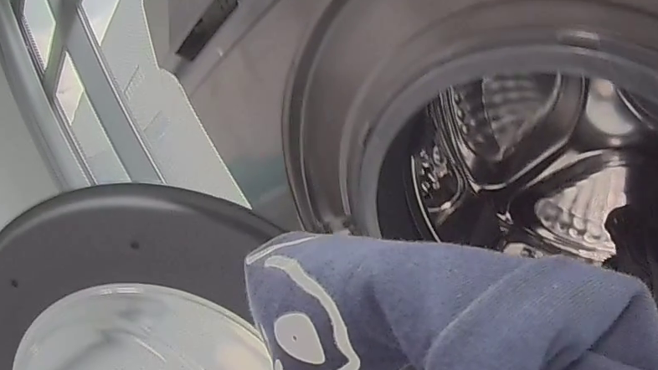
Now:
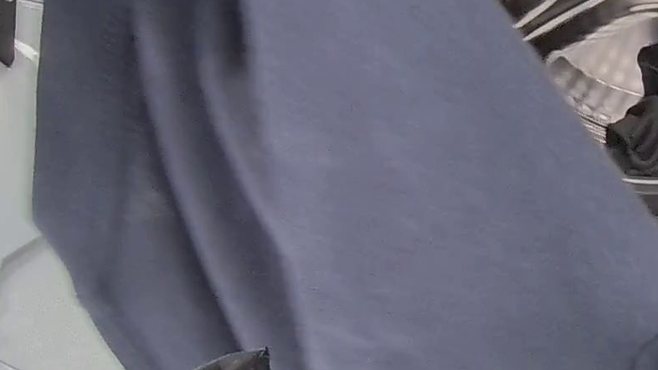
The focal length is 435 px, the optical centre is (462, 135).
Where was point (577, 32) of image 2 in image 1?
[557, 184]
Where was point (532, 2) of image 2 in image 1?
[518, 164]
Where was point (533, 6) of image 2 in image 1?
[519, 168]
